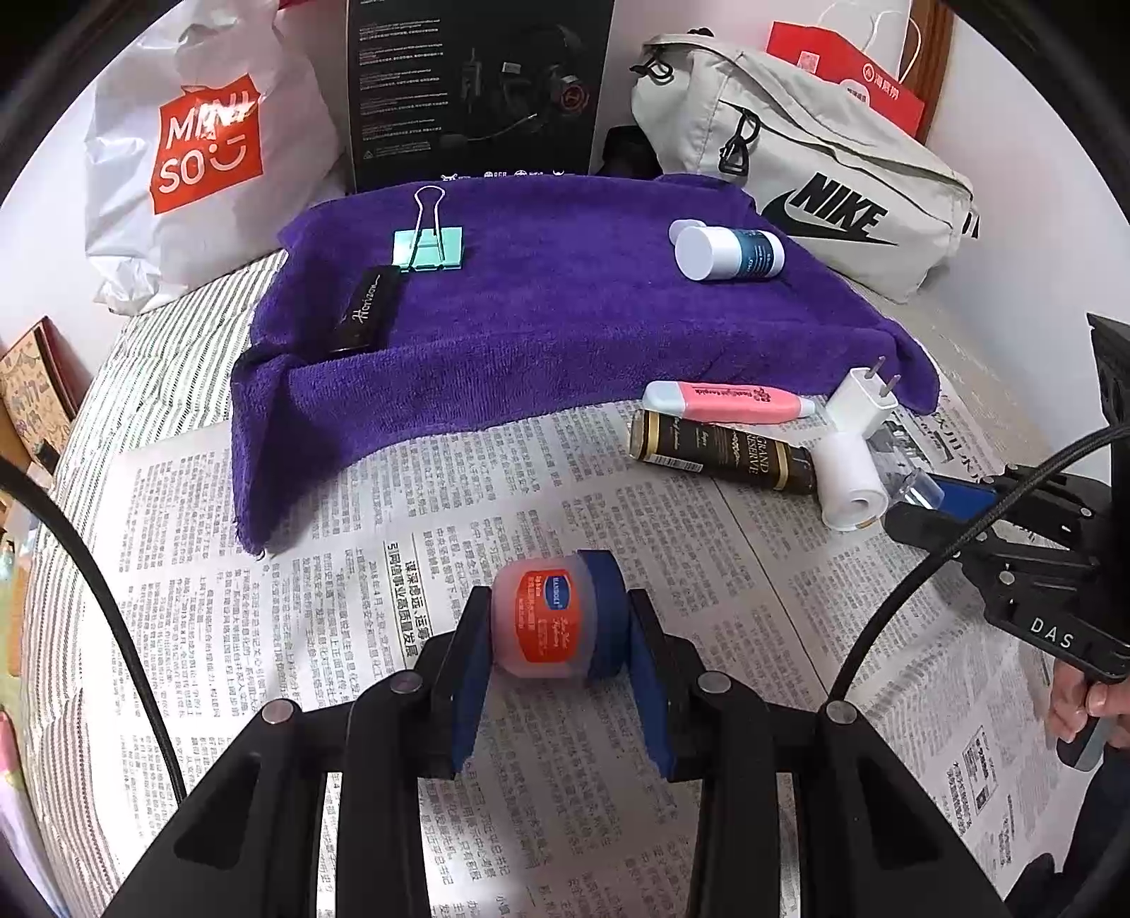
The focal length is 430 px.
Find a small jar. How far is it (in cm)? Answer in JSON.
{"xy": [558, 613], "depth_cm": 10.5}
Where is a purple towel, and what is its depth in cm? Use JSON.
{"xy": [566, 304], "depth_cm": 20.9}
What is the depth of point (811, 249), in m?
0.31
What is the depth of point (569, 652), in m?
0.10
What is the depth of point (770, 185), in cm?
26.8
